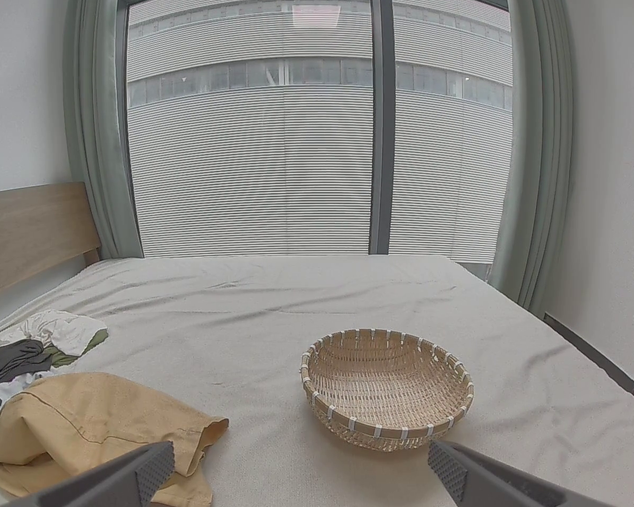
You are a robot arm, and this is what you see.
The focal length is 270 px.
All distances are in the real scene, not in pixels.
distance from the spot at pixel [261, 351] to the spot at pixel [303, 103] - 1.29 m
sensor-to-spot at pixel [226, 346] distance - 0.58 m
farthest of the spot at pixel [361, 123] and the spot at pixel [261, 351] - The spot at pixel [361, 123]
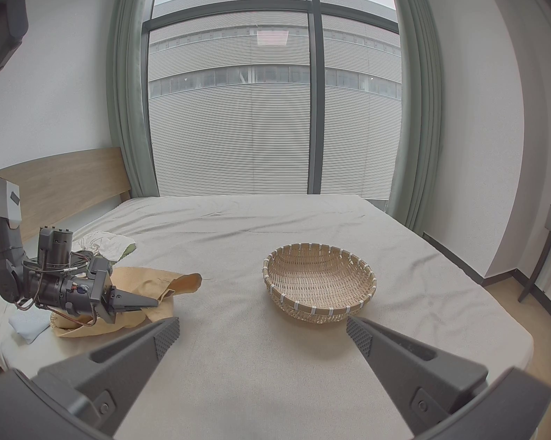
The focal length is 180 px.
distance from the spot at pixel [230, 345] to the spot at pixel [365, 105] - 1.64 m
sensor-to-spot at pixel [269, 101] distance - 1.28 m
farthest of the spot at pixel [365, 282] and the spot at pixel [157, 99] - The spot at pixel [157, 99]
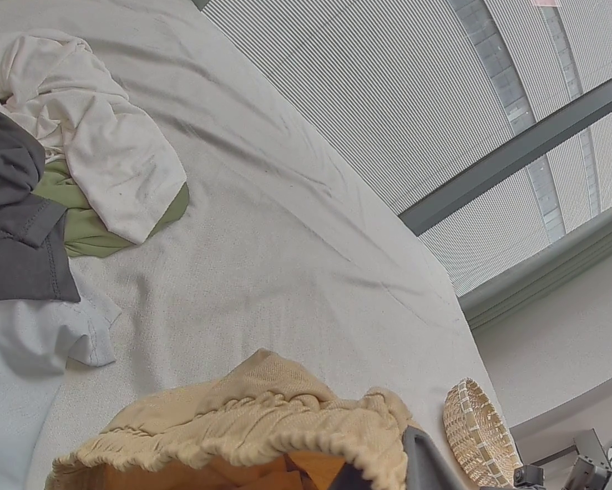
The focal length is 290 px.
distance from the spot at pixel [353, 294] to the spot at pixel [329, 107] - 0.91 m
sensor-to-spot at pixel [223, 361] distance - 0.28 m
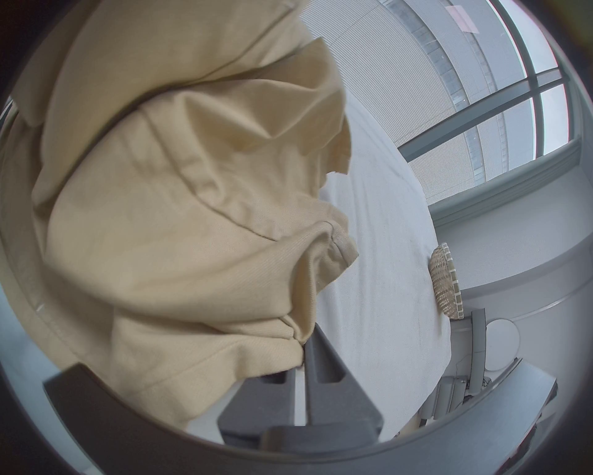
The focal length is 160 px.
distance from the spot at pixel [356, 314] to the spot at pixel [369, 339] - 0.04 m
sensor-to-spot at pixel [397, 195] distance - 0.41 m
